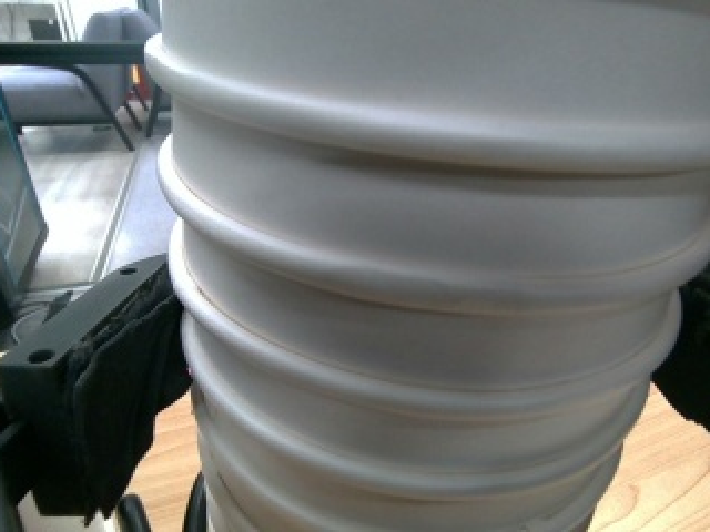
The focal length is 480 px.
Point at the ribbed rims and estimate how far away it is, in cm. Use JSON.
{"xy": [427, 333], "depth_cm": 5.1}
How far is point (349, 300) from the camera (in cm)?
5.1
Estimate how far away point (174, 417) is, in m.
0.32
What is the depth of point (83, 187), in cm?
243.5
